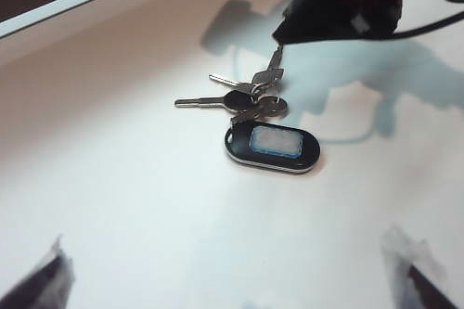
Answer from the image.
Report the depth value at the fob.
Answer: roughly 29.9 centimetres
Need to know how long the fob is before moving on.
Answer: roughly 6.9 centimetres
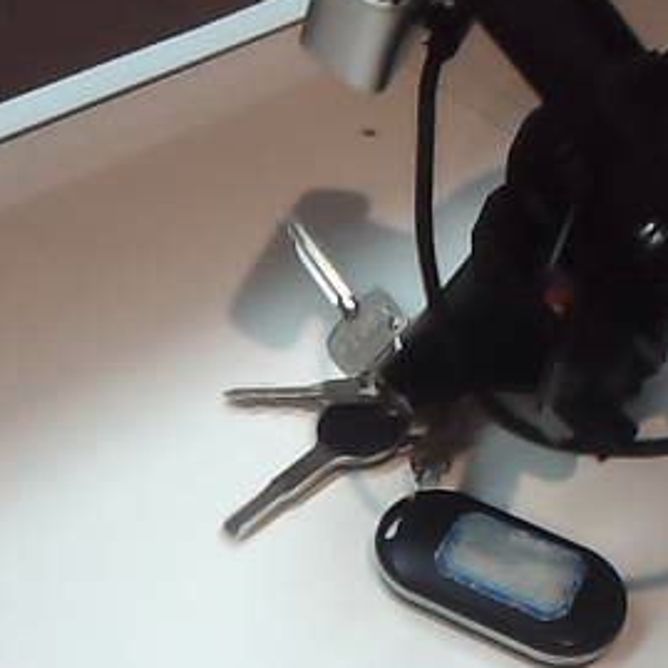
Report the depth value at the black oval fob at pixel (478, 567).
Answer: roughly 29.3 centimetres
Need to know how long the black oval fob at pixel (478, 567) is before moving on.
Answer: roughly 6.8 centimetres
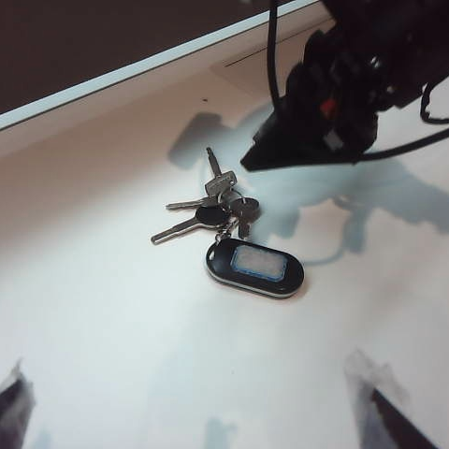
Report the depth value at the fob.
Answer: roughly 29.3 centimetres
